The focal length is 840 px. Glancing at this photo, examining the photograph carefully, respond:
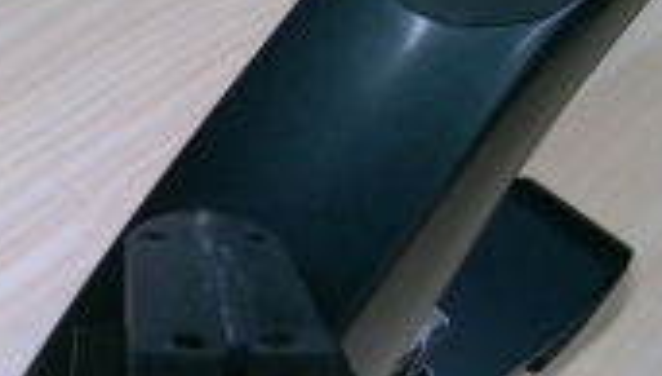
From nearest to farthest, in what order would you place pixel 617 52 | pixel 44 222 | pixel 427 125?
pixel 427 125
pixel 44 222
pixel 617 52

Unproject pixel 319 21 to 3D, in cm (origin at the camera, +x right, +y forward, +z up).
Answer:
(-0.2, 12.1, 2.3)

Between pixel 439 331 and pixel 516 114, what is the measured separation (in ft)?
0.447

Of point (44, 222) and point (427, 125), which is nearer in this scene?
point (427, 125)

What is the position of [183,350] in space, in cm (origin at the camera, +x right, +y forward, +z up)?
(-1.4, 8.1, -1.6)

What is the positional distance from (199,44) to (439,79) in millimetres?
236

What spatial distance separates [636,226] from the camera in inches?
12.31

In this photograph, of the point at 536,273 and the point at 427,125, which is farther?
the point at 536,273

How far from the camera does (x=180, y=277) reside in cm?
9.7

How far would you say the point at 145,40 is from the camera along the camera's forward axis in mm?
329

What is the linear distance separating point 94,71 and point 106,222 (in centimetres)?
7.4

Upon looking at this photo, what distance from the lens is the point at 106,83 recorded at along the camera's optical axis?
309 mm

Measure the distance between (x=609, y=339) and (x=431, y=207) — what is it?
0.185 m

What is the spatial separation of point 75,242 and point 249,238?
15.9 cm

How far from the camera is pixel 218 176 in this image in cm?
12.4

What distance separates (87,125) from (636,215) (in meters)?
0.191

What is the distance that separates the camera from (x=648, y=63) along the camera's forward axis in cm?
37.9

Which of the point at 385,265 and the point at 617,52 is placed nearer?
the point at 385,265

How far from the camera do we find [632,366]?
0.271 meters

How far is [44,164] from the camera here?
0.275 m

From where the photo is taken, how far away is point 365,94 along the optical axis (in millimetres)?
114

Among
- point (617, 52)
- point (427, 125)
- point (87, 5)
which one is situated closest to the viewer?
point (427, 125)

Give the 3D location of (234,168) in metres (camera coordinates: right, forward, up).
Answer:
(-0.014, 0.122, 0.003)
